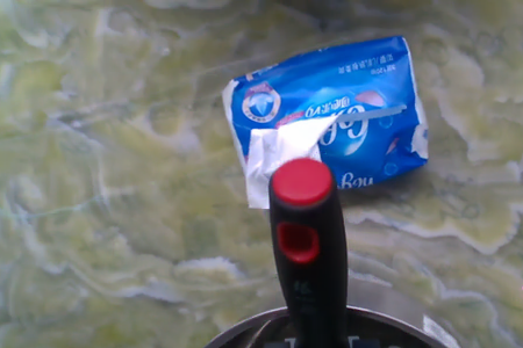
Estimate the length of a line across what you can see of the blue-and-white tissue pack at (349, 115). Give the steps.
True size ≈ 14.1 cm
Edge pixels: (235, 143), (418, 99)
Size in pixels = √((418 − 235)² + (143 − 99)²) = 188 px
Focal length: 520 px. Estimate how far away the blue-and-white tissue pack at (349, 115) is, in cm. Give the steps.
Depth = focal length × true size ÷ size in pixels = 520 × 14.1 ÷ 188 = 39.0 cm
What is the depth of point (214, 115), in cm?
44.3
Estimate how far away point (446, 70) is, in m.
0.415
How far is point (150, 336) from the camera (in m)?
0.479
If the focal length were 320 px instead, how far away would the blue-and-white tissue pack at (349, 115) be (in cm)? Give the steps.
Depth = focal length × true size ÷ size in pixels = 320 × 14.1 ÷ 188 = 24.0 cm
